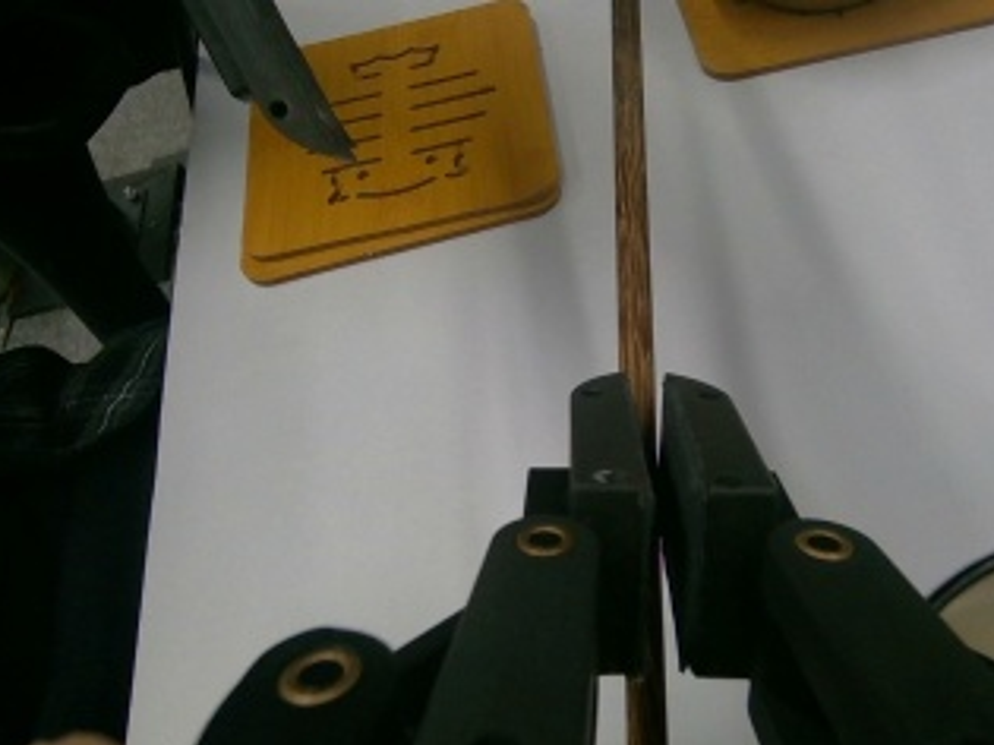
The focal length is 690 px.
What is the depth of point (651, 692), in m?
0.084
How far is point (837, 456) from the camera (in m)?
0.220
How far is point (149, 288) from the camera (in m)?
0.490
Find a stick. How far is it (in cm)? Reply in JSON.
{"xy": [632, 222], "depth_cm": 12.4}
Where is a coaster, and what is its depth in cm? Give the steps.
Location: (405, 134)
Opposite edges: (247, 175), (547, 100)
Size in the image = √((547 - 247)² + (175 - 100)²) = 309 px
Actual size ≈ 14.3 cm
Distance from the camera = focal length × actual size / size in the image = 690 × 14.3 / 309 = 31.9 cm
